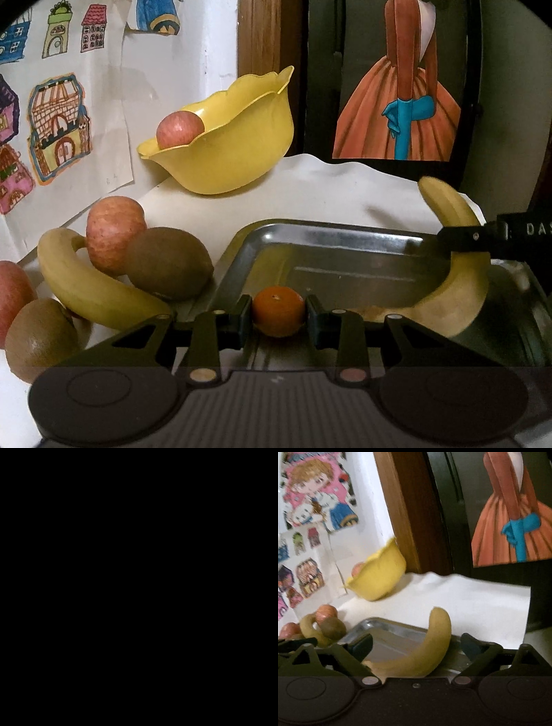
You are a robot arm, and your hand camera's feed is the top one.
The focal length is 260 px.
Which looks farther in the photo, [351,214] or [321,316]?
[351,214]

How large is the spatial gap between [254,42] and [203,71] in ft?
0.362

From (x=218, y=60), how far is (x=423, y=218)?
0.433 m

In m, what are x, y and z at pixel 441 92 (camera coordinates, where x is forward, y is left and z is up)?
(0.664, -0.584, 0.526)

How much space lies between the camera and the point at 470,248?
14.2cm

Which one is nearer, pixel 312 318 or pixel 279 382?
pixel 279 382

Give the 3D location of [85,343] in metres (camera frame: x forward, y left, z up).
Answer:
(0.131, 0.136, -0.073)

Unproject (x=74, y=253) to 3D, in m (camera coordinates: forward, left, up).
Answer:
(0.139, 0.144, -0.009)

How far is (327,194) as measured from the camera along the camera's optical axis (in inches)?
12.82

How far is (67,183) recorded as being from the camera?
192 millimetres

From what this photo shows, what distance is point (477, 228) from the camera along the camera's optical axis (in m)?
0.137

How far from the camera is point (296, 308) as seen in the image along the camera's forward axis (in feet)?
0.439

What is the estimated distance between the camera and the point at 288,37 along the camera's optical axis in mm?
386

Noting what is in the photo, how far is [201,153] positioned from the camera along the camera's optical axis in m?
0.229

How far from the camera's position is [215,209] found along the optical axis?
285mm

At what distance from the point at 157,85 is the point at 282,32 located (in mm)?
238

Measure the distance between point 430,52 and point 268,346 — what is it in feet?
3.139

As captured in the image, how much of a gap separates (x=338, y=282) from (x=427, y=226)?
0.540 ft

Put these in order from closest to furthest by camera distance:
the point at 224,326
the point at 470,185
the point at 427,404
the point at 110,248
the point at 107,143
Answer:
the point at 427,404, the point at 224,326, the point at 110,248, the point at 107,143, the point at 470,185

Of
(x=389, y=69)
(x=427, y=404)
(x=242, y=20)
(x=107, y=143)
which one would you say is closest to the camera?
(x=427, y=404)

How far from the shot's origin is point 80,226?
22.0cm

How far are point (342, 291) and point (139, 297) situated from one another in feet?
0.462

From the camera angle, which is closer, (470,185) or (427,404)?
(427,404)
